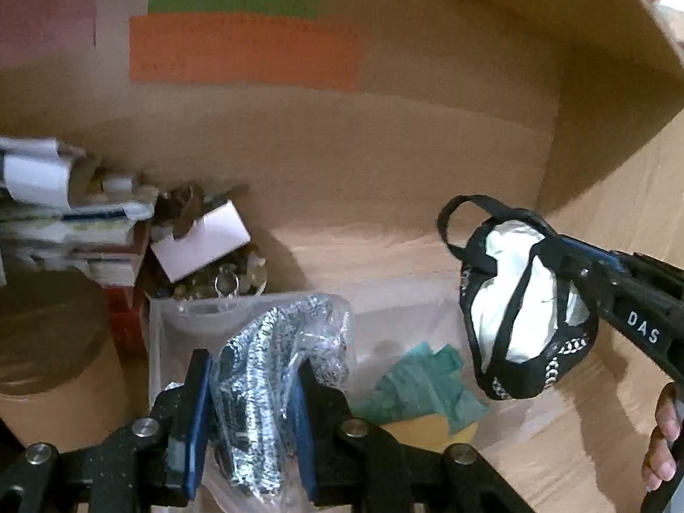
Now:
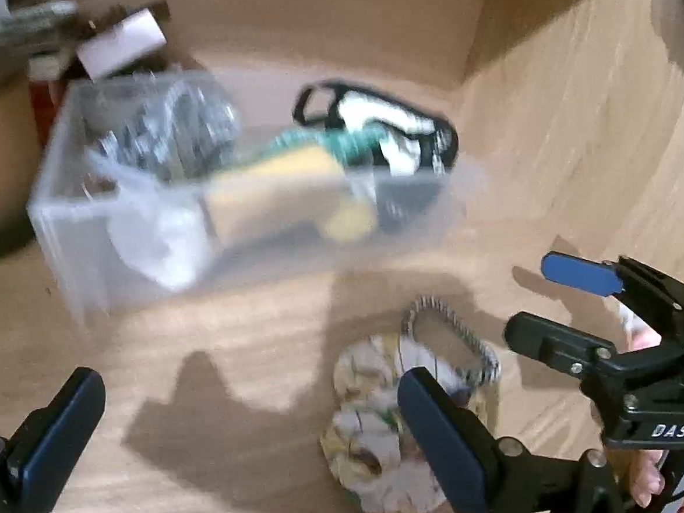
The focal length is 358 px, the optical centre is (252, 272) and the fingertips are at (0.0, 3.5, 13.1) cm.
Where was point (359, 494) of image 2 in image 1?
out of view
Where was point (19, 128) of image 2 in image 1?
[107, 385]
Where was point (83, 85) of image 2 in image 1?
[167, 304]
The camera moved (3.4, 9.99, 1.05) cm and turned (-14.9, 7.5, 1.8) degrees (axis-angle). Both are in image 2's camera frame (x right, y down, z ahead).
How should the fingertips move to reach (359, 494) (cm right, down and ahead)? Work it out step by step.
Same point in image 1: out of view, so can't triangulate
Depth by eye ≈ 11.7 cm
Right of the camera ≈ 4.2 cm
Down from the camera ≈ 8.8 cm
From the fingertips = (right, down, depth) − fingertips = (4.2, 8.8, 11.7) − (0.0, 3.5, 13.1) = (4.2, 5.3, -1.4) cm
Between the fingers? no
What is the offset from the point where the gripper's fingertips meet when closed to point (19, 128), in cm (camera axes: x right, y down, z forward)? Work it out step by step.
Same point in image 1: (107, 385)
Lens distortion: too large to triangulate
Depth by eye ≈ 15.9 cm
Right of the camera ≈ -13.2 cm
Down from the camera ≈ -8.1 cm
From the fingertips = (right, down, depth) − fingertips = (-13.2, -8.1, 15.9) − (0.0, 3.5, 13.1) = (-13.2, -11.6, 2.8) cm
Between the fingers? no
